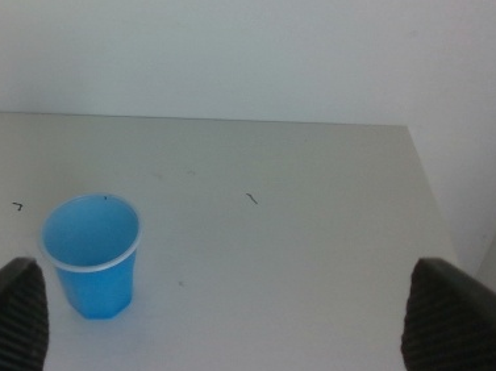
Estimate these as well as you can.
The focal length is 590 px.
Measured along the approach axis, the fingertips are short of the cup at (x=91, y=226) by 29.9 cm.
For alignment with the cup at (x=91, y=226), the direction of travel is left.
